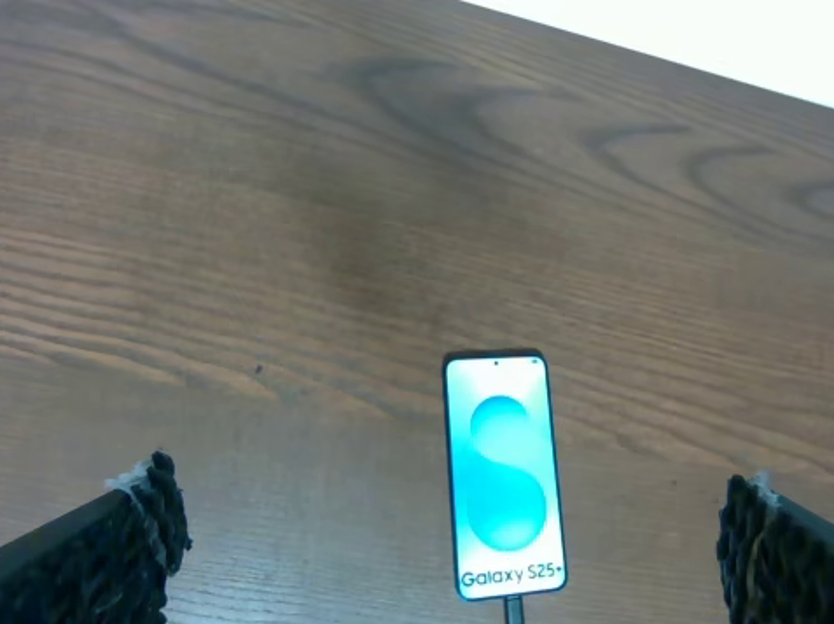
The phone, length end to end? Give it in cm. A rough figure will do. 16 cm.
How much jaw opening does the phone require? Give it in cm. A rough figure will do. 8 cm.
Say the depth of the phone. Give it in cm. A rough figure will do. 38 cm.
